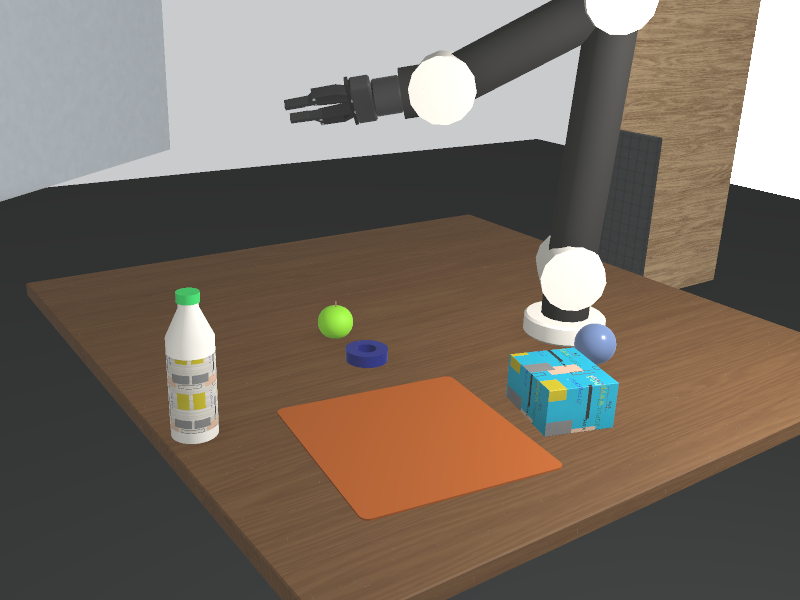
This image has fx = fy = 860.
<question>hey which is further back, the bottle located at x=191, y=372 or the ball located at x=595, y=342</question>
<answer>ball</answer>
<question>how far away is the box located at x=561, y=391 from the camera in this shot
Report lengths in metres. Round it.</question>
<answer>1.2</answer>
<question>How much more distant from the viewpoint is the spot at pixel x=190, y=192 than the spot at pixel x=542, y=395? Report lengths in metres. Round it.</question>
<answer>3.9</answer>
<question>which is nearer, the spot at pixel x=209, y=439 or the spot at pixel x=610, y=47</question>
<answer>spot at pixel x=209, y=439</answer>
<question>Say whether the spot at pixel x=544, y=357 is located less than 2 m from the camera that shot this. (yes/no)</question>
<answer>yes</answer>
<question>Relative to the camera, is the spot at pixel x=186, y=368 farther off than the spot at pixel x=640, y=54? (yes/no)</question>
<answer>no</answer>
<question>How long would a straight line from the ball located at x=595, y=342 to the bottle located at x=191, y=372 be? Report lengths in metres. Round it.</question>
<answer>0.6</answer>
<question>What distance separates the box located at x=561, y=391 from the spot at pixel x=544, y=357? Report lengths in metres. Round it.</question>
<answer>0.1</answer>
